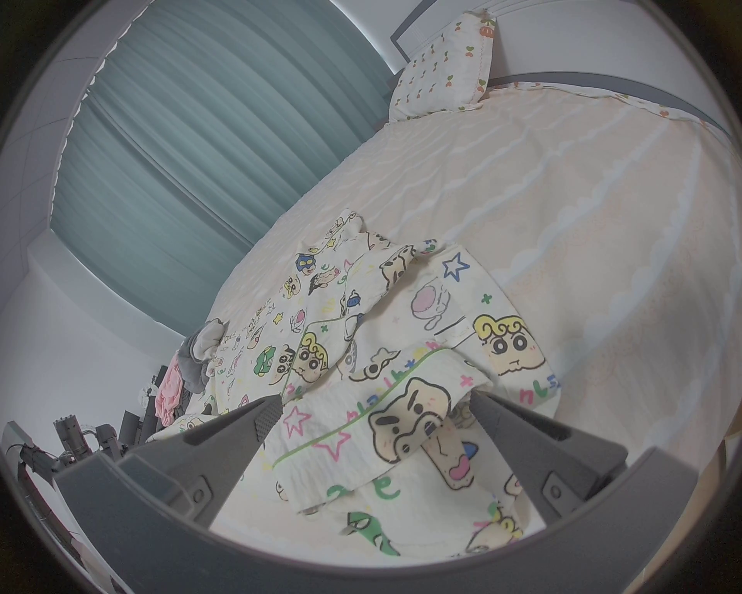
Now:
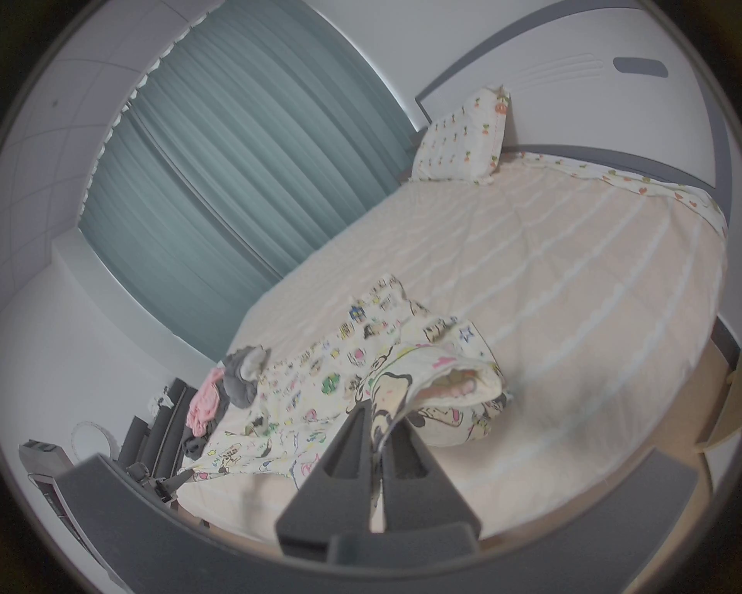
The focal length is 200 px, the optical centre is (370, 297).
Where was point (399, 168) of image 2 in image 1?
[377, 117]
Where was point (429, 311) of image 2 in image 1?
[394, 241]
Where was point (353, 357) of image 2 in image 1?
[294, 321]
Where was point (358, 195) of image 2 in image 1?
[331, 148]
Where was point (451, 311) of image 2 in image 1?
[430, 237]
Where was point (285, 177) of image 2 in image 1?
[249, 135]
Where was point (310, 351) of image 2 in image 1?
[256, 318]
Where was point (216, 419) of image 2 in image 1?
[183, 407]
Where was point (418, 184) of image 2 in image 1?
[395, 124]
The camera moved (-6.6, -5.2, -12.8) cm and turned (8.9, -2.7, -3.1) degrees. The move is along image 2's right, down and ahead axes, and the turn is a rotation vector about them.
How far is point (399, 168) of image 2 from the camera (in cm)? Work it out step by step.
In image 1: (377, 117)
Lens distortion: too large to triangulate
Depth by eye ≈ 147.9 cm
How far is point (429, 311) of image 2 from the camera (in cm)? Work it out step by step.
In image 1: (394, 241)
Lens distortion: small
Corrected for the turn = (394, 241) rotated by (-8.9, 2.7, 3.1) degrees = (405, 275)
Parallax in y = 275 - 311 = -36 px
Pixels from centre = 275 - 297 = -22 px
Depth = (focal length × move down - pixels from centre × move ahead) / parallax = (200 × (-5.2) - (-22) × (-12.8)) / (-36) = (-1040 - 281.6) / (-36) = -1321.6 / (-36) = 36.7 cm
